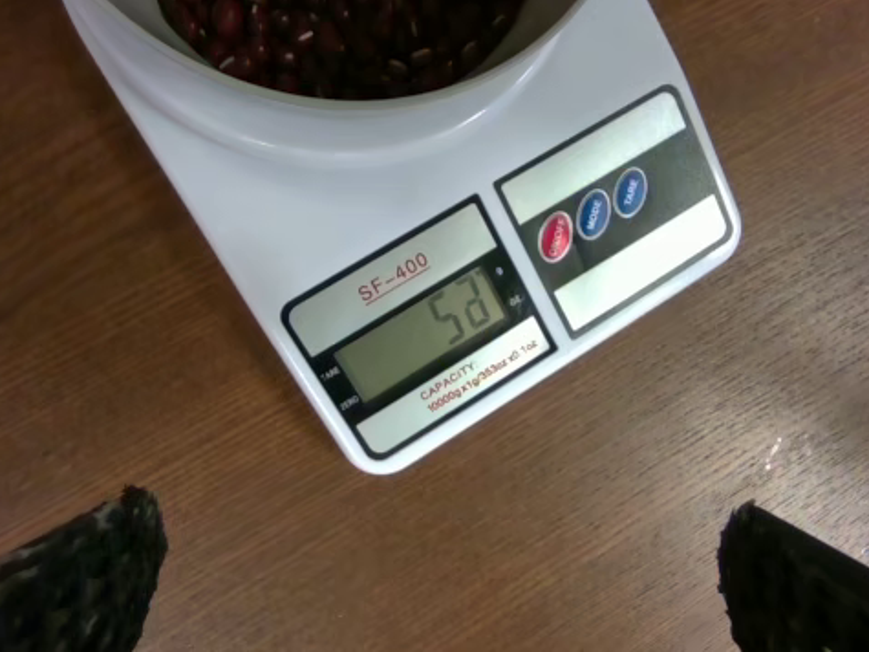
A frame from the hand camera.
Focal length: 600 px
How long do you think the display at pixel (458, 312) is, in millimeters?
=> 51 millimetres
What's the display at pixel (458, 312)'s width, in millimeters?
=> 17 millimetres
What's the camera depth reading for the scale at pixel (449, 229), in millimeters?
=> 176 millimetres
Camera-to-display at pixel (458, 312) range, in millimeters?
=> 181 millimetres
